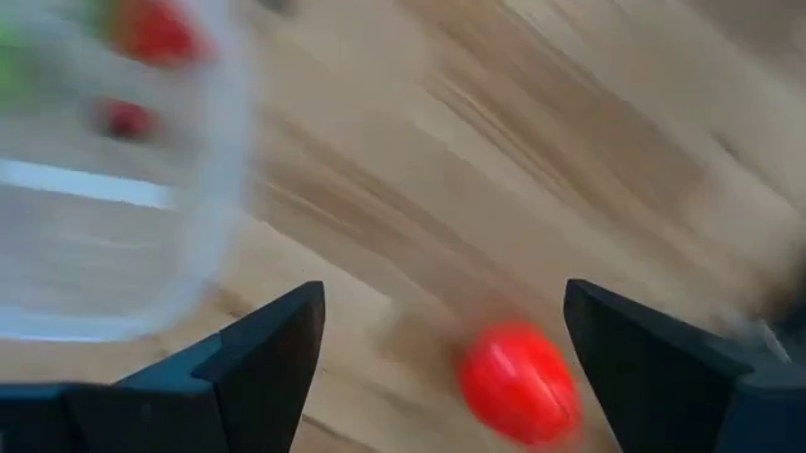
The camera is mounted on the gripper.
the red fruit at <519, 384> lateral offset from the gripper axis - Right: 44 millimeters
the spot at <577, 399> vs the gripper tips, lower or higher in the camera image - Lower
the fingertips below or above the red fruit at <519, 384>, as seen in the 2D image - Above
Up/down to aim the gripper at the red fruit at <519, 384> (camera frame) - Down
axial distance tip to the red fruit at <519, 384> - 72 millimeters
